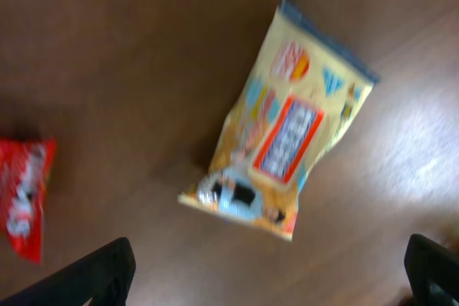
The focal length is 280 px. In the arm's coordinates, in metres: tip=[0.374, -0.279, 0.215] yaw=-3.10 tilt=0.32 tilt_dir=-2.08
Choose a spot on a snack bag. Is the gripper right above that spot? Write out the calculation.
Snack bag: pixel (309, 84)
Where the gripper would land: (238, 153)
Gap right in the image ≈ 0.073 m
Gap up in the image ≈ 0.068 m
Image right, in the arm's axes = (cos(yaw), sin(yaw)) = (cos(-3.10), sin(-3.10)) = (-0.999, -0.042)
Image up, in the arm's axes = (-sin(yaw), cos(yaw)) = (0.042, -0.999)
Move = gap right × image right + gap up × image up = 0.073 × (-0.999, -0.042) + 0.068 × (0.042, -0.999) = (-0.070, -0.071) m
Goal = tip + move = (0.374, -0.279) + (-0.070, -0.071) = (0.304, -0.350) m
Length of the move = √((-0.070)² + (-0.071)²) = 0.100 m
Lined up (within 0.02 m)? 0.100 ≥ 0.02, so no
